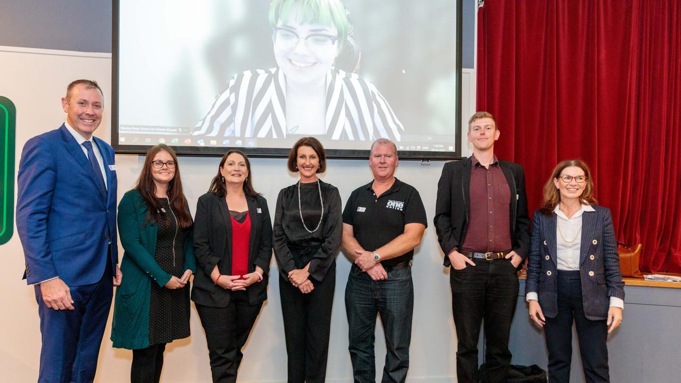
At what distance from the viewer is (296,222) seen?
2.58 m

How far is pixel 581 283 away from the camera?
2.36 metres

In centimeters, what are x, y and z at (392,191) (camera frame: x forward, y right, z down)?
(269, 33, 0)

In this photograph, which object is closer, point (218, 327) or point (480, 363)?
point (218, 327)

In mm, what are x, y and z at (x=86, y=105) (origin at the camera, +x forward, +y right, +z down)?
(2053, -1238, -419)

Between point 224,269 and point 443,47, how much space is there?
236 cm

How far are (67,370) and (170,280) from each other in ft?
1.94

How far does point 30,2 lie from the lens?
308 cm

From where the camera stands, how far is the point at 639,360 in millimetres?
2824

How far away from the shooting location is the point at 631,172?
11.1 ft

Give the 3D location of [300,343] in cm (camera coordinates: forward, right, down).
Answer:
(254, -24, 92)

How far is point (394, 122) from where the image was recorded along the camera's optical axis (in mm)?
3275

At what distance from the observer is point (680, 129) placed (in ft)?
11.2

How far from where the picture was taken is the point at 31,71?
3.04m

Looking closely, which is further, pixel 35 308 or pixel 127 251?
pixel 35 308

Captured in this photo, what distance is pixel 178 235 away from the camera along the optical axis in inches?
94.5

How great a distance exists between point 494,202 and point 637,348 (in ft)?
4.79

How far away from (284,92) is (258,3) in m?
0.68

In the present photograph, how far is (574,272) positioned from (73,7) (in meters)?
3.86

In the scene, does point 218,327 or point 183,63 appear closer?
point 218,327

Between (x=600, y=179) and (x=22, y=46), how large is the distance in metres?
4.55
